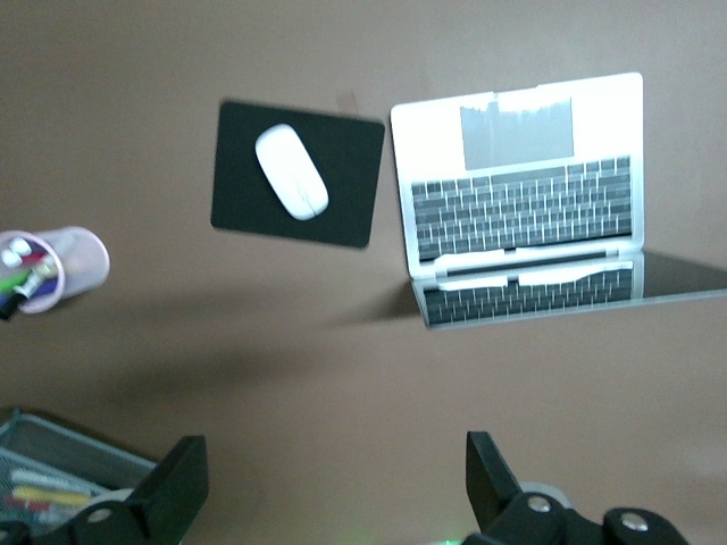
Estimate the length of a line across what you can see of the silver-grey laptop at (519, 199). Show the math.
True span ≈ 30.0 cm
Opposite edges: (402, 216), (642, 183)
Span in the image = √((642 − 402)² + (216 − 183)²) = 242 px
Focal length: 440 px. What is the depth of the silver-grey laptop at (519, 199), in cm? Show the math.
Distance from the camera = focal length × true span / span in the image = 440 × 30.0 / 242 = 54.5 cm
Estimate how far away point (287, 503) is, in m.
0.64
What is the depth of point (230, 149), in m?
0.55
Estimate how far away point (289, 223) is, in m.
0.56
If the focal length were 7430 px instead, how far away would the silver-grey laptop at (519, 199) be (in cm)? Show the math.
Distance from the camera = focal length × true span / span in the image = 7430 × 30.0 / 242 = 921.1 cm
